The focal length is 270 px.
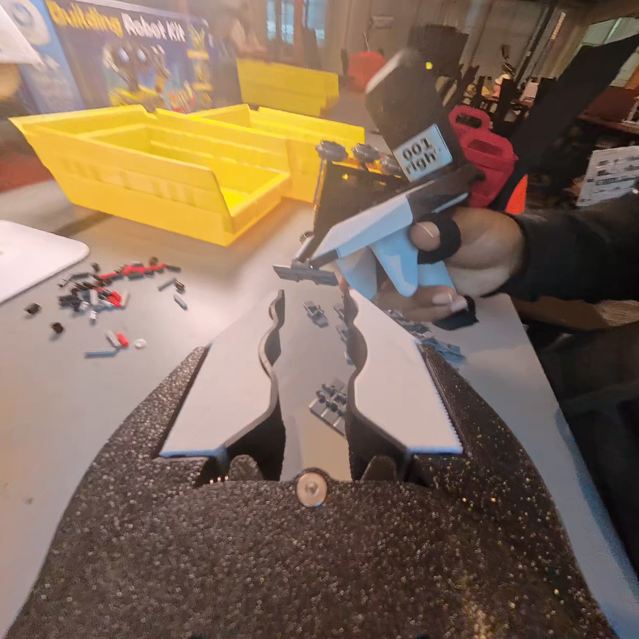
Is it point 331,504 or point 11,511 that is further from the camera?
point 11,511

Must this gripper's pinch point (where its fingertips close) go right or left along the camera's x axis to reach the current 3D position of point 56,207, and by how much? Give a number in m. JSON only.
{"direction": "left", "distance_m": 0.389}

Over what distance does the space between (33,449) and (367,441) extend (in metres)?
0.232

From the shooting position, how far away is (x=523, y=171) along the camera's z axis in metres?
0.890

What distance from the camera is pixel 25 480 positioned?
0.164 m

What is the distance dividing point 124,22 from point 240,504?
0.692 metres

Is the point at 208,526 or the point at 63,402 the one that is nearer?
the point at 208,526

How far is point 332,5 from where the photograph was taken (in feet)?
12.428

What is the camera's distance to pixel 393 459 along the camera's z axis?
66mm

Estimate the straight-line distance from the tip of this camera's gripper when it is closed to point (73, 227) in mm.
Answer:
411

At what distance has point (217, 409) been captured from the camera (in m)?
0.072

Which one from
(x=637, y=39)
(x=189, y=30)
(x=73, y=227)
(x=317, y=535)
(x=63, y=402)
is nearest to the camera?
(x=317, y=535)

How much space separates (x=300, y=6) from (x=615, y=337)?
4.131 meters

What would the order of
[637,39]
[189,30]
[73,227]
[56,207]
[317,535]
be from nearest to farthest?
[317,535] → [73,227] → [56,207] → [189,30] → [637,39]

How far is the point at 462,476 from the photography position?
58 millimetres

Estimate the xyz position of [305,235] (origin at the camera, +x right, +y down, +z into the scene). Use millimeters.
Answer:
(-20, -120, 382)

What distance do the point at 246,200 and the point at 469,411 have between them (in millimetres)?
380

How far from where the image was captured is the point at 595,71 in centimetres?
78.0

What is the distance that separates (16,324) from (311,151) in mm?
438

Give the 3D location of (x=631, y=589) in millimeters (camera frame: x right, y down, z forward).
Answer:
(185, 161, 159)

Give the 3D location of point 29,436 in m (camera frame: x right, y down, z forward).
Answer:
(-0.196, 0.079, 0.181)

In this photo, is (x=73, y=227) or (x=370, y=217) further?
(x=73, y=227)

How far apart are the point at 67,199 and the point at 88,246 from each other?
153 mm

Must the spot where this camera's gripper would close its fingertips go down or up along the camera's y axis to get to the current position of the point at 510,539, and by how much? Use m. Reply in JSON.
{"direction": "down", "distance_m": 0.054}

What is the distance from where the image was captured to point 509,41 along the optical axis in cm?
414.5

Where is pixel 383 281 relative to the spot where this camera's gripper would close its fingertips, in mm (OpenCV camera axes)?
(52, -17, 65)

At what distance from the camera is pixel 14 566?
138 mm
